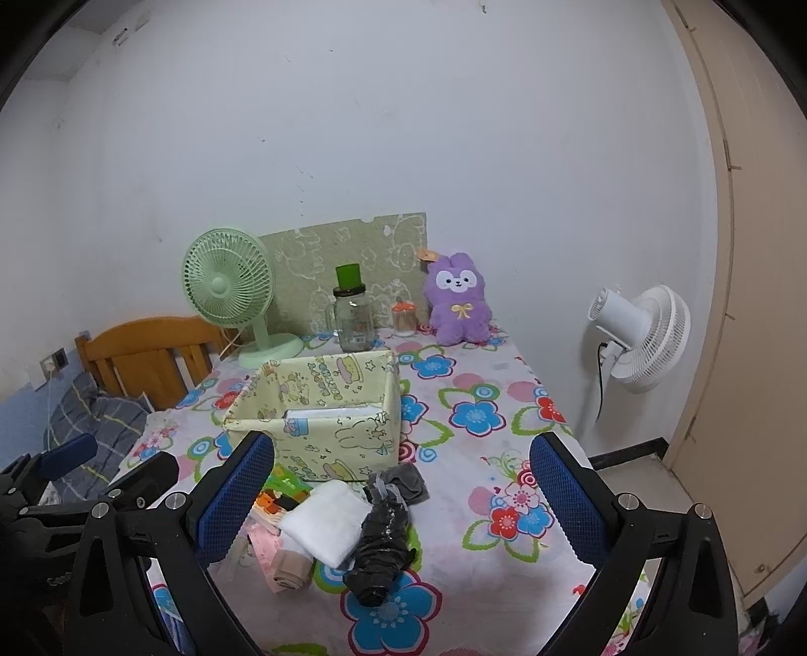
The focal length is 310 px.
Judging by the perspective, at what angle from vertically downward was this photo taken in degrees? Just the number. 69
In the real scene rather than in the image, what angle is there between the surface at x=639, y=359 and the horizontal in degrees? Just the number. 65
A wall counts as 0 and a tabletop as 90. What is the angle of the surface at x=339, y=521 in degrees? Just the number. 66
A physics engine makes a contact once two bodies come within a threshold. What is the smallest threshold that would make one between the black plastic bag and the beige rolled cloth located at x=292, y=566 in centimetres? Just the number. 3.9
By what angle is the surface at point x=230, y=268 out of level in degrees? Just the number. 88
